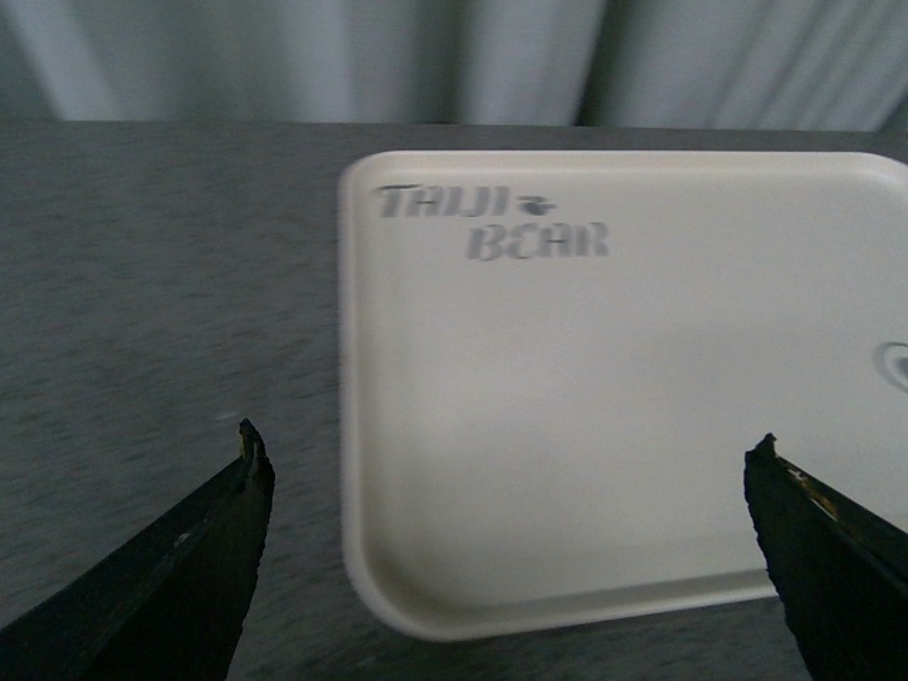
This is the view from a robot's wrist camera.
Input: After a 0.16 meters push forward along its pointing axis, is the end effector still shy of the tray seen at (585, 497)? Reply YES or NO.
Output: NO
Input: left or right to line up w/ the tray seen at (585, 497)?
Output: Right.
